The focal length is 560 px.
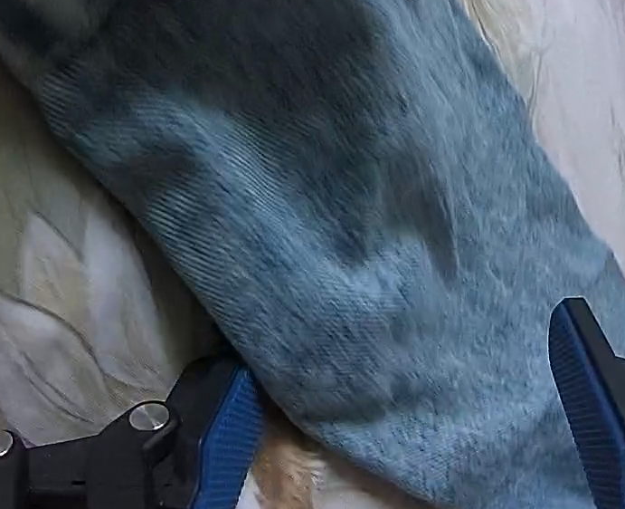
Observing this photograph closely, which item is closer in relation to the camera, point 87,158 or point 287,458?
point 87,158

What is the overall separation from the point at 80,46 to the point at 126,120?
0.017 m

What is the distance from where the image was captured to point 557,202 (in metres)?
0.224

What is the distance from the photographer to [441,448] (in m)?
0.159

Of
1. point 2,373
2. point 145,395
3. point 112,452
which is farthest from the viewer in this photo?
point 145,395

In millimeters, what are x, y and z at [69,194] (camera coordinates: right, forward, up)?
(-52, 110, 11)

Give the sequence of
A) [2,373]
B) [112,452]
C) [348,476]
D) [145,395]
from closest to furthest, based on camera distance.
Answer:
[112,452] < [2,373] < [145,395] < [348,476]

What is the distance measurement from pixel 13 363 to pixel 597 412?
0.346 feet

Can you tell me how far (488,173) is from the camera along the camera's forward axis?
179mm

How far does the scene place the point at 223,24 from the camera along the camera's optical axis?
0.325ft

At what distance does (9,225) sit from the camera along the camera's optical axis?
0.100 metres

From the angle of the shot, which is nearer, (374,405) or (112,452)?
(112,452)

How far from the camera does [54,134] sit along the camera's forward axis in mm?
103

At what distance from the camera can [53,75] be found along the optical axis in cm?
9.6

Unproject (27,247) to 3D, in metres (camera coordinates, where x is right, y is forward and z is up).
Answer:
(-0.058, 0.103, -0.001)

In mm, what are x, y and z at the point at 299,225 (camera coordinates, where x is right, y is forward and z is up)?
(-3, 118, 6)

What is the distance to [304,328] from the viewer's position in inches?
4.60

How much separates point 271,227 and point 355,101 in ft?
0.106

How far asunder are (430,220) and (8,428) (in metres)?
0.115

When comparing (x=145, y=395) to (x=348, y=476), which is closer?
(x=145, y=395)

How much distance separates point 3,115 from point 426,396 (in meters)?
0.127

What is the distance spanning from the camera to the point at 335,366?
0.125m

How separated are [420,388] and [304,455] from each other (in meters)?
0.037
